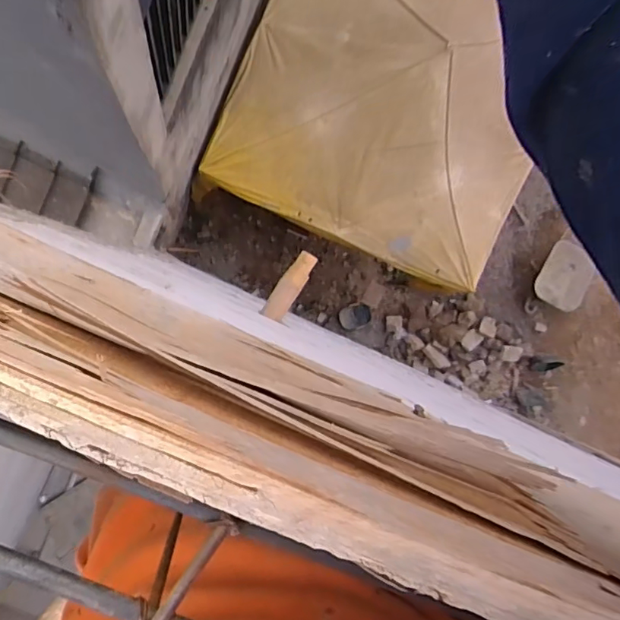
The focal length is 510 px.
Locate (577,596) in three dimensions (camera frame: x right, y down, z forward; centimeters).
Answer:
(7.6, 8.7, 17.3)

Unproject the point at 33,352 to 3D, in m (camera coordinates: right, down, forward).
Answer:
(-0.082, 0.013, 0.135)

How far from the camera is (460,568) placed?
15.6 centimetres

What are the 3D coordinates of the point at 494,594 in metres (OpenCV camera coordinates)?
(0.050, 0.083, 0.160)

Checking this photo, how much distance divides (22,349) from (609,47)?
18.4cm

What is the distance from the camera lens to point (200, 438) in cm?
13.9

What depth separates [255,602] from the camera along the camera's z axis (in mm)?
259

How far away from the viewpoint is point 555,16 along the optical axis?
160 millimetres

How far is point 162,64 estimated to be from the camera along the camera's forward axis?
2179 mm

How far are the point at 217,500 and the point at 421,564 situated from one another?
61mm

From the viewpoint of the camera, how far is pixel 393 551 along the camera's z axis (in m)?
0.151

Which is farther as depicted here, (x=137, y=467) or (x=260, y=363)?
(x=260, y=363)

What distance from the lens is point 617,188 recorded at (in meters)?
0.189

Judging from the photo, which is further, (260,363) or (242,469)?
(260,363)

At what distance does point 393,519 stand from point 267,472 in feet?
0.138

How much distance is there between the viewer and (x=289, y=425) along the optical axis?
0.188 m

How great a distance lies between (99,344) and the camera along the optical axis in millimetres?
174

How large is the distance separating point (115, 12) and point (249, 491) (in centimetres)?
122.6

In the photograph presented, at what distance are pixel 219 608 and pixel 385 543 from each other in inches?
6.12
